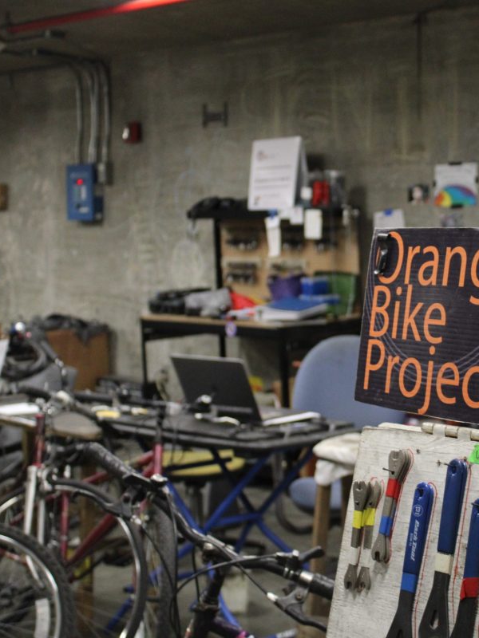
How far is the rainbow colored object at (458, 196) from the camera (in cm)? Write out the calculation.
Edges: (434, 196), (476, 196)
Physical size ≈ 24.2 cm
Size in pixels = 476 − 434 = 42 px
Focal length ≈ 1000 px
Depth = focal length × physical size / size in pixels = 1000 × 24.2 / 42 = 576.2 cm
